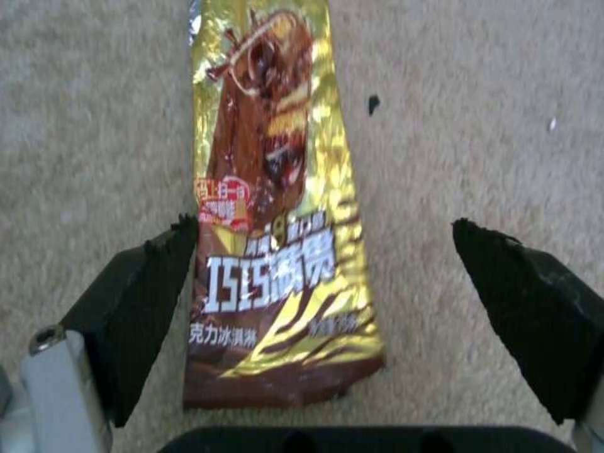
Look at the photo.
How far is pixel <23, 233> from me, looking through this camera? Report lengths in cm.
10.9 cm
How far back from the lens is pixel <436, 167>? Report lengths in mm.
162 mm
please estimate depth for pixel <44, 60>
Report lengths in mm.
127 mm
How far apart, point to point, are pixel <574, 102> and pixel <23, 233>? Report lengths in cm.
30.8 cm
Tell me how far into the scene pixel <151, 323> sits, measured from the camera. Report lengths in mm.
84 mm
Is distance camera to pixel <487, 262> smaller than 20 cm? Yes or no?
yes
